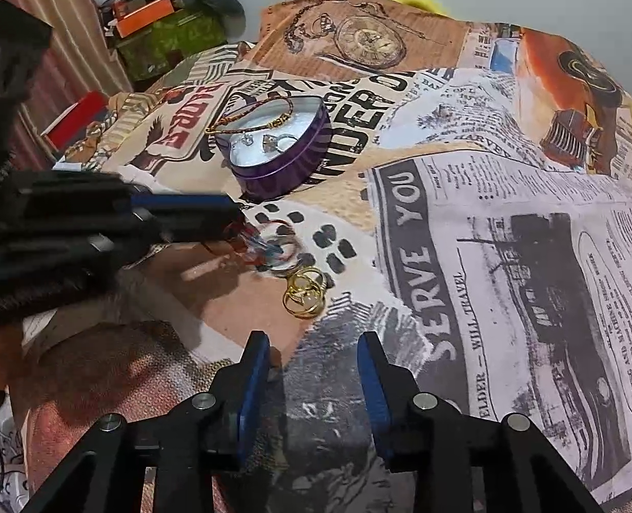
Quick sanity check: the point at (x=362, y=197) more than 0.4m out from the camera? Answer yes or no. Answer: no
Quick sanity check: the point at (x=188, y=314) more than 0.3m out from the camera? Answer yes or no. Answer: no
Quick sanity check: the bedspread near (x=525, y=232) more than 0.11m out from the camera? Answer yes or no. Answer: yes
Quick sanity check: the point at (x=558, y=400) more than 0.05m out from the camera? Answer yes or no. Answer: yes
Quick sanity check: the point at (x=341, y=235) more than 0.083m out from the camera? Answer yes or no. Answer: yes
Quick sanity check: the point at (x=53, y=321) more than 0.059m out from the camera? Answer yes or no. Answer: yes
